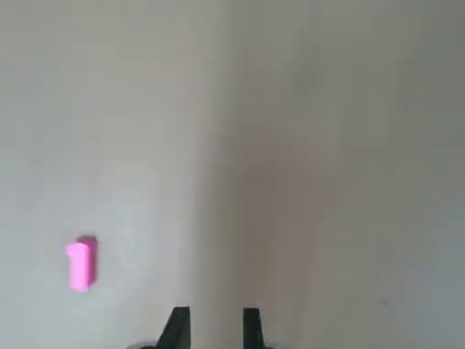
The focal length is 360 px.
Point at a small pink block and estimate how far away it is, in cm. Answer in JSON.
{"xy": [81, 263], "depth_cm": 26.5}
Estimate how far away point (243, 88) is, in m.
0.250
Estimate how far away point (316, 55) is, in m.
0.245
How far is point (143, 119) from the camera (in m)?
0.257
